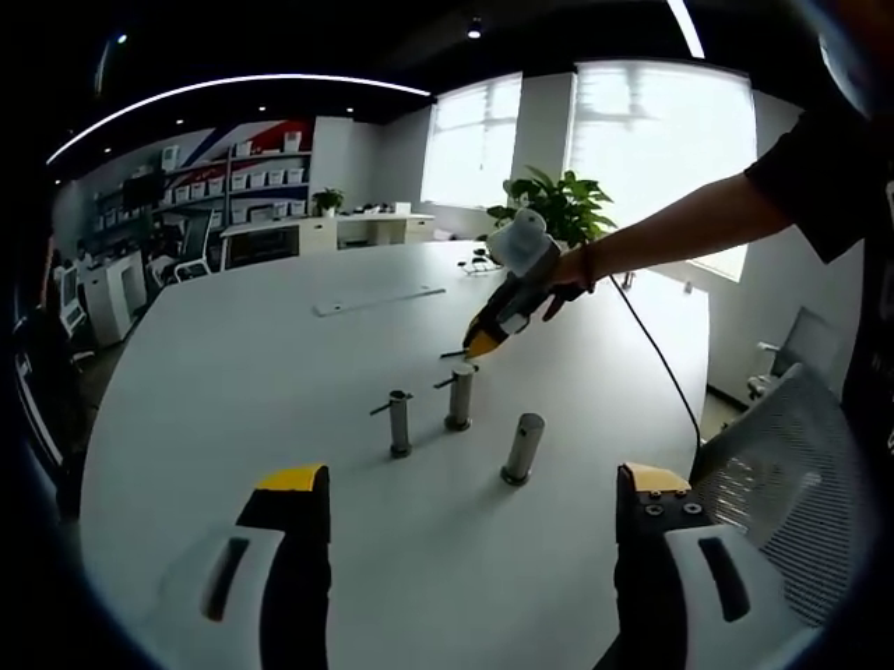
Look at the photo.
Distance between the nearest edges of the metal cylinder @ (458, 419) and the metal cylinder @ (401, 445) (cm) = 4.9 cm
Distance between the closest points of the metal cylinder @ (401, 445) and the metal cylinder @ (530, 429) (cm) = 7.9 cm
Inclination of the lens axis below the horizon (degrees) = 26 deg
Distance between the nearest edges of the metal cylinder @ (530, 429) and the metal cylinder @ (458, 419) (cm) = 6.2 cm
